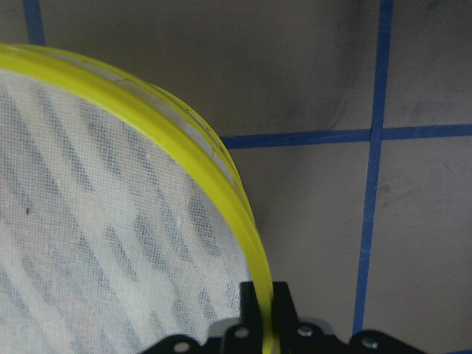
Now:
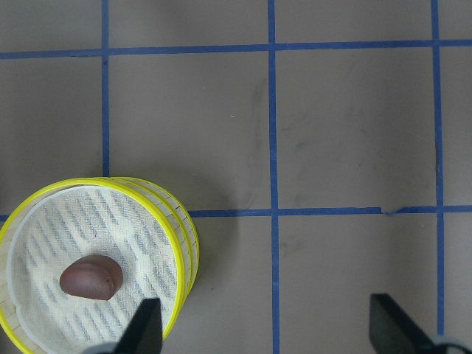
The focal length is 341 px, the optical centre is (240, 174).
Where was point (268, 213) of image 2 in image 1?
[364, 137]
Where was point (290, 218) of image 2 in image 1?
[401, 144]
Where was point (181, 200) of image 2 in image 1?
[206, 116]
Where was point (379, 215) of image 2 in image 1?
out of view
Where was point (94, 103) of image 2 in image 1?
out of view
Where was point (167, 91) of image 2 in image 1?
out of view
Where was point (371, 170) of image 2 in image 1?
out of view
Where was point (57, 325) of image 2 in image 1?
out of view
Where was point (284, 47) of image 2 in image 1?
out of view
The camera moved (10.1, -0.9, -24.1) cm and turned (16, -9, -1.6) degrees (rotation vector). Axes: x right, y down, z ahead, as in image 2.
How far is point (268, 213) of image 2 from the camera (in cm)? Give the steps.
Match in image 1: (364, 137)
Lens distortion: small
Corrected for the turn = (364, 137) rotated by (-16, 9, 1.6) degrees = (431, 239)
Disparity in x = 431 − 268 = 163 px
Pixels from centre = 431 − 240 = 191 px
Depth = (focal length × move right − pixels from centre × move ahead) ÷ disparity = (341 × 10.1 − 191 × (-24.1)) ÷ 163 = (3444.1 − (-4603.1)) ÷ 163 = 8047.2 ÷ 163 = 49.4 cm
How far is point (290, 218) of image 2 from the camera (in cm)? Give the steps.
Match in image 1: (401, 144)
Lens distortion: small
Corrected for the turn = (401, 144) rotated by (-16, 9, 1.6) degrees = (476, 248)
Disparity in x = 476 − 290 = 186 px
Pixels from centre = 476 − 240 = 236 px
Depth = (focal length × move right − pixels from centre × move ahead) ÷ disparity = (341 × 10.1 − 236 × (-24.1)) ÷ 186 = (3444.1 − (-5687.6)) ÷ 186 = 9131.7 ÷ 186 = 49.1 cm
